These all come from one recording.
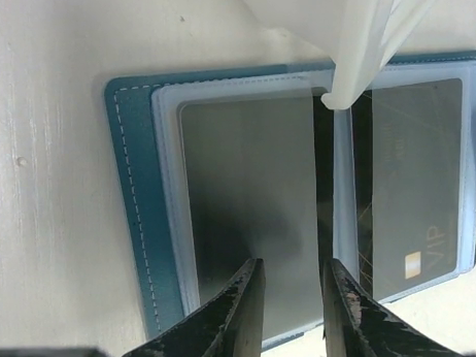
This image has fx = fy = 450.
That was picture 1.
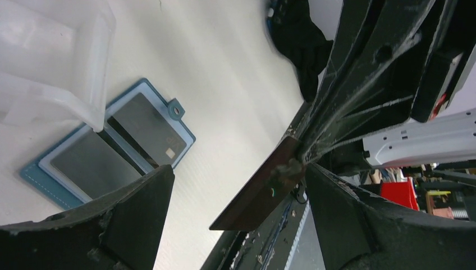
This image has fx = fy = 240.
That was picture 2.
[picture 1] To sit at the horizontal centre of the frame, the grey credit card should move left.
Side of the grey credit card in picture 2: left.
